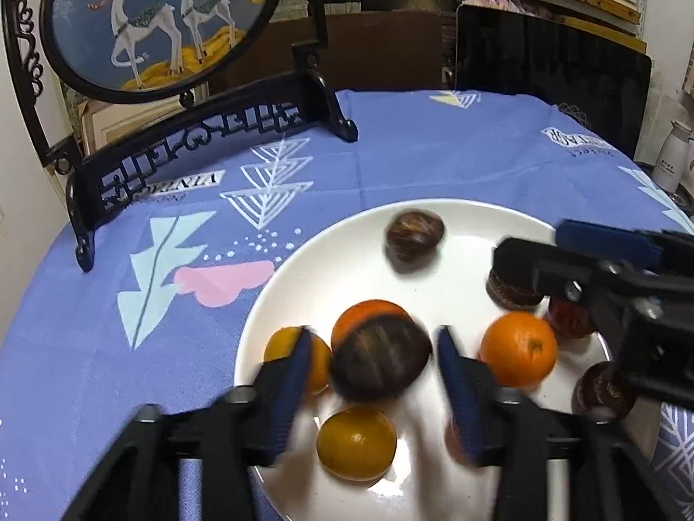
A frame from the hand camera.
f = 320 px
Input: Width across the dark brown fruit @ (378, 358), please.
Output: 3.8 centimeters.
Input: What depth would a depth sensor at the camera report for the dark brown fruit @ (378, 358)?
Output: 10.3 centimeters.
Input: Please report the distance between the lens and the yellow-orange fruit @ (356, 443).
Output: 11.8 centimeters.
